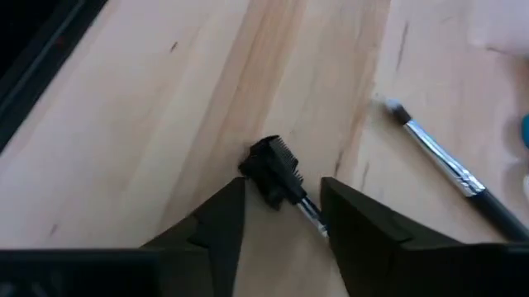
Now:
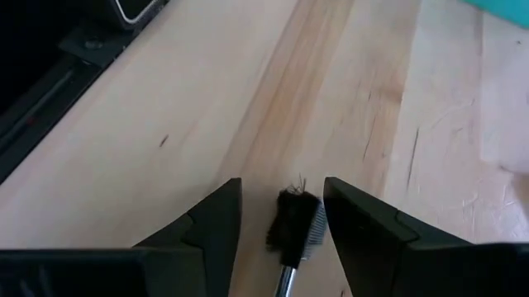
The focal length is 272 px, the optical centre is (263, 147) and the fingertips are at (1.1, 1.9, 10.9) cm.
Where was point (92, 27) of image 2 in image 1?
out of view
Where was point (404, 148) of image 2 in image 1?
[394, 37]
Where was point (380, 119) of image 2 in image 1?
[370, 14]
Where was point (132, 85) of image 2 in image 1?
out of view
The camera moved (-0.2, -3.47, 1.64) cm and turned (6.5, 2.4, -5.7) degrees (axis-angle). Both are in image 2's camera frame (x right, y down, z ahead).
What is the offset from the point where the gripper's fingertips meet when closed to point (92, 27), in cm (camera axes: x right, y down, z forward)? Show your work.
In image 1: out of view, so can't triangulate
Depth by eye ≈ 12.6 cm
Right of the camera = (x - centre x) · depth / focal length = (92 - 263) · 12.6 / 272 = -7.9 cm
Down from the camera = (y - centre y) · depth / focal length = (27 - 147) · 12.6 / 272 = -5.6 cm
From the fingertips = (right, down, depth) - fingertips = (-7.9, -5.6, 12.6) - (1.1, 1.9, 10.9) = (-9.0, -7.5, 1.7) cm
Would closing now pinch that exact spot? no
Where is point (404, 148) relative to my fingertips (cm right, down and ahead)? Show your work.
In image 1: (394, 37)
Lens distortion: small
Corrected for the turn = (394, 37) rotated by (-6.5, -2.4, 5.7) degrees = (384, 85)
Parallax in y = 85 - 148 = -63 px
Pixels from centre = 85 - 147 = -62 px
Depth = (focal length · move down - pixels from centre · move ahead) / parallax = (272 · (-3.47) - (-62) · 1.64) / (-63) = (-943.84 - (-101.68)) / (-63) = -842.16 / (-63) = 13.4 cm
Right of the camera = (x - centre x) · depth / focal length = (404 - 263) · 13.4 / 272 = 6.9 cm
Down from the camera = (y - centre y) · depth / focal length = (148 - 147) · 13.4 / 272 = 0.0 cm
From the fingertips = (right, down, depth) - fingertips = (6.9, 0.0, 13.4) - (1.1, 1.9, 10.9) = (5.8, -1.9, 2.5) cm
Would closing now pinch that exact spot? no
